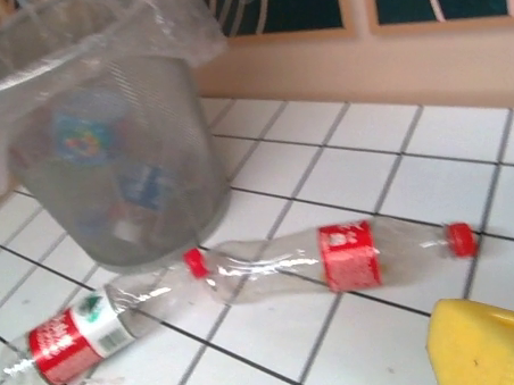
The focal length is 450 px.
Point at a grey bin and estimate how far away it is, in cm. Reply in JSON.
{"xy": [72, 99], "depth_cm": 38.3}
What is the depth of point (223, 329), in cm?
44.1
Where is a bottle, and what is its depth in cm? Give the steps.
Pixel: (378, 251)
Edges: (193, 275), (474, 239)
Apparent span = sqrt((474 - 193)^2 + (275 - 239)^2) = 283 px
Real span: about 26.0 cm
Depth = focal length * real span / apparent span = 450 * 26.0 / 283 = 41.3 cm
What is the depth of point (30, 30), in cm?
55.5
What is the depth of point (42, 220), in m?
0.70
